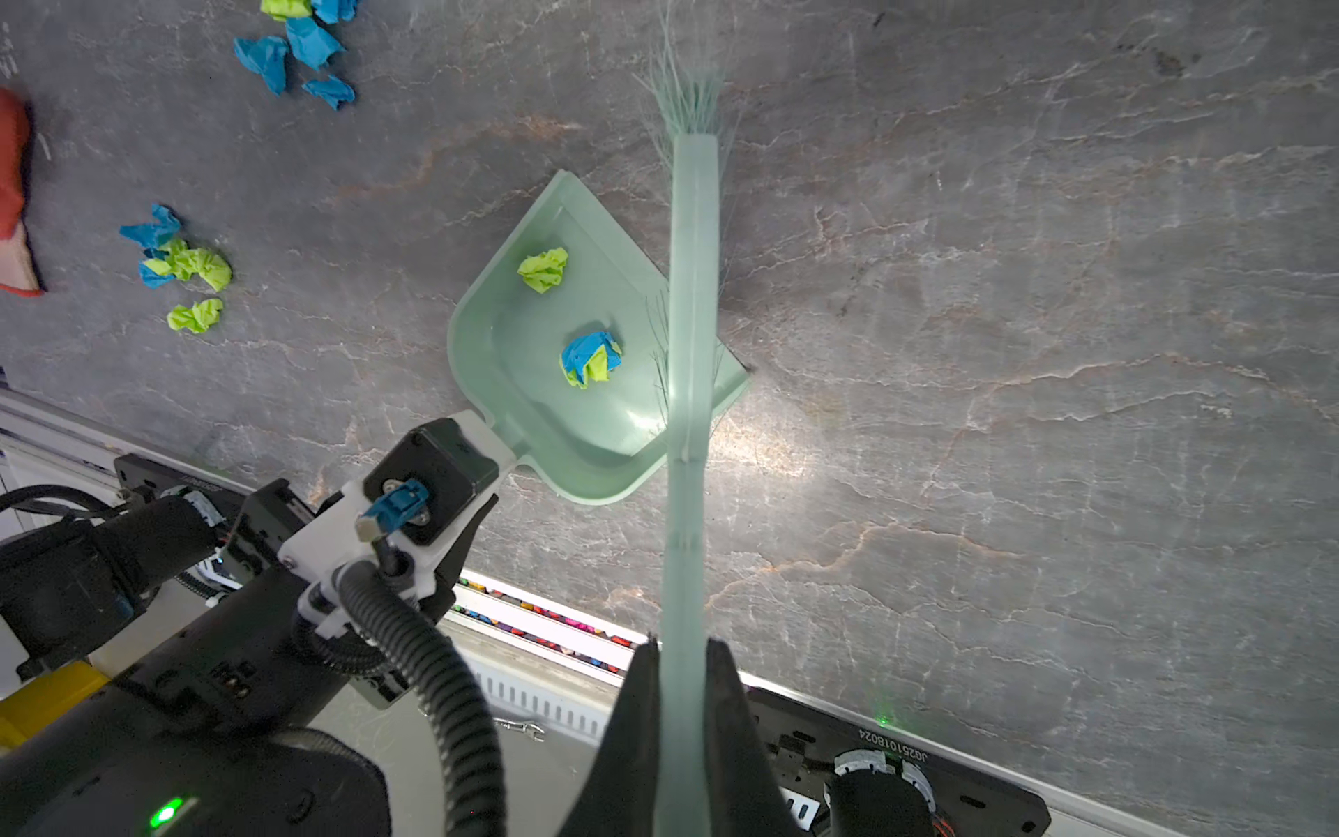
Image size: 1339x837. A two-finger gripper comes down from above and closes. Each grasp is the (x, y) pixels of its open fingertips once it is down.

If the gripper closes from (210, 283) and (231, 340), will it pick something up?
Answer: No

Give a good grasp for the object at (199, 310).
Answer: [[179, 299], [222, 329]]

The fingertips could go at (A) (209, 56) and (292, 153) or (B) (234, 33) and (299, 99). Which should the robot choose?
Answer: B

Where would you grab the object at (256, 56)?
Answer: [[235, 29], [301, 97]]

